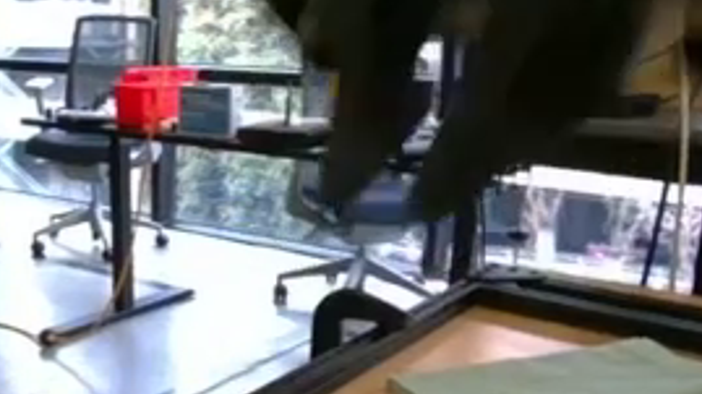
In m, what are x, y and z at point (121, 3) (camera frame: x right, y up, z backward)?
(-1.127, 0.941, -4.141)

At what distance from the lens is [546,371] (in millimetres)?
660

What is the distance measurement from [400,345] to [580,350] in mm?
144

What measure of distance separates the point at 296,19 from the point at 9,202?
486.8cm

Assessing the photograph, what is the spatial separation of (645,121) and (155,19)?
3030 millimetres

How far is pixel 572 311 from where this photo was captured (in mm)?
801

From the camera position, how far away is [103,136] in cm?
289.2

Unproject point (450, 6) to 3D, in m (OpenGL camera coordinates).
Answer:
(0.033, 0.065, -0.313)

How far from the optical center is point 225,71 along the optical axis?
3896 millimetres

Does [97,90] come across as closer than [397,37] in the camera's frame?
No

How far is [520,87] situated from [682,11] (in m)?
0.05

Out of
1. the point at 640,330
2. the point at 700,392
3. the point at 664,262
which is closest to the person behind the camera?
the point at 700,392

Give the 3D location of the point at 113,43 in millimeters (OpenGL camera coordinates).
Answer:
(-1025, 662, -3625)

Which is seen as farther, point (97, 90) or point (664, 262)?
point (97, 90)

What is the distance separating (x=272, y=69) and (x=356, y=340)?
3.19 meters

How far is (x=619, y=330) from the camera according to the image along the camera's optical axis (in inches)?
30.76

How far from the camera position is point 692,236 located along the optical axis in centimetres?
108.9

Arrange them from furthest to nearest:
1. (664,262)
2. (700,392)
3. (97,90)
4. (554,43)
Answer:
(97,90) > (664,262) > (700,392) > (554,43)

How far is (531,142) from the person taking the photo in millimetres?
279

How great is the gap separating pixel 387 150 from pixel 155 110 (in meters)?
2.29

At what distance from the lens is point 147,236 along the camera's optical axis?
12.657ft

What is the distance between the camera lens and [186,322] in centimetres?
307.0
